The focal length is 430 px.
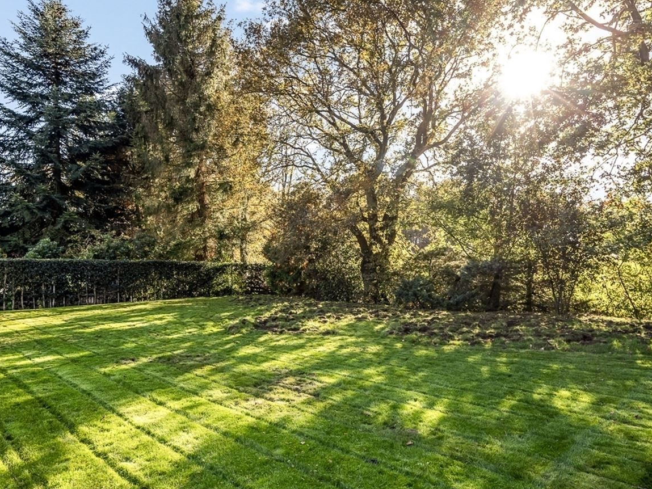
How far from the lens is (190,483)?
2.91 m

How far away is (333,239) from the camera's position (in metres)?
14.6

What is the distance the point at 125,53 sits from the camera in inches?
758

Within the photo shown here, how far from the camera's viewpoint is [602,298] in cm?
1193

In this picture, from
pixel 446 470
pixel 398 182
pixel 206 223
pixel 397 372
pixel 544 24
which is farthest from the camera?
pixel 206 223

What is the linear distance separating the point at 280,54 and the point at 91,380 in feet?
41.1

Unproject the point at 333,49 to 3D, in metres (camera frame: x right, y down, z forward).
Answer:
(0.15, -6.58, 14.41)

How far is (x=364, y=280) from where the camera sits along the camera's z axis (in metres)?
14.7

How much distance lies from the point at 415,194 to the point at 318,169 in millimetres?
3555

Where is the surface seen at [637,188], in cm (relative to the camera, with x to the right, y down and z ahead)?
(647, -121, 980)

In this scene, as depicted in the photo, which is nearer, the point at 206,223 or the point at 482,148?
the point at 482,148

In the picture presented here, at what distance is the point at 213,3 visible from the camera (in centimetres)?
1855

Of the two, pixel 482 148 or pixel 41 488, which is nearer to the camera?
pixel 41 488

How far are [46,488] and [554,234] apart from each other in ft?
32.3

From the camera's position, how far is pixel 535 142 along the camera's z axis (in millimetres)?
10156

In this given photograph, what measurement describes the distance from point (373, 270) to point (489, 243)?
13.1 ft

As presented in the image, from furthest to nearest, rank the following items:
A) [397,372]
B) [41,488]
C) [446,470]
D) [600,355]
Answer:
[600,355] → [397,372] → [446,470] → [41,488]

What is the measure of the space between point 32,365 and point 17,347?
1.43m

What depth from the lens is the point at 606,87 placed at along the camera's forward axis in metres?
9.51

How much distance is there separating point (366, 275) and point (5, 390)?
11198 millimetres

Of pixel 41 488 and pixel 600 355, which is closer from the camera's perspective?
pixel 41 488

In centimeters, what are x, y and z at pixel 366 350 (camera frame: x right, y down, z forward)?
(60, 175, 720)

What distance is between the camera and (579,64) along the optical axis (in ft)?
33.3
